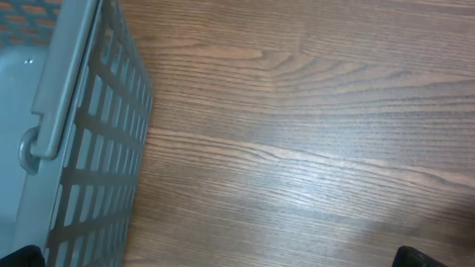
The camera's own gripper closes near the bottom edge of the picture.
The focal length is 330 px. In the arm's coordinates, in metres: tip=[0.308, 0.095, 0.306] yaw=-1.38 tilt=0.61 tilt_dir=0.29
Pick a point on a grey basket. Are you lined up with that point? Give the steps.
Grey basket: at (20, 95)
Spot straight below the gripper: (230, 214)
Offset right in the picture ≈ -0.282 m
Offset up in the picture ≈ 0.155 m
Picture right, in the arm's axes = (cos(yaw), sin(yaw)) = (cos(-1.38), sin(-1.38)) = (0.190, -0.982)
Picture up, in the arm's axes = (-sin(yaw), cos(yaw)) = (0.982, 0.190)
Move = offset right × picture right + offset up × picture up = -0.282 × (0.190, -0.982) + 0.155 × (0.982, 0.190) = (0.099, 0.306) m
Target = tip + move = (0.308, 0.095) + (0.099, 0.306) = (0.407, 0.401) m
Length of the move = √(0.099² + 0.306²) = 0.322 m
Lined up (within 0.02 m)? 0.322 ≥ 0.02, so no
